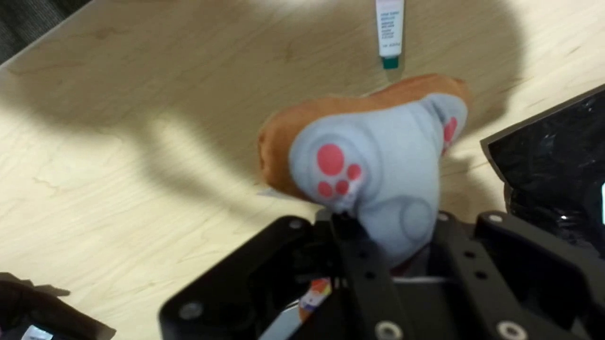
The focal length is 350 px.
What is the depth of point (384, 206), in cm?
11.2
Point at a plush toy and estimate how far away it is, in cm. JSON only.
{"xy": [351, 150], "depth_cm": 11.0}
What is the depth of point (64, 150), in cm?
30.0
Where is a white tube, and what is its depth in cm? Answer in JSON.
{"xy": [389, 51], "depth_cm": 25.1}
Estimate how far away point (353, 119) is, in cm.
11.5
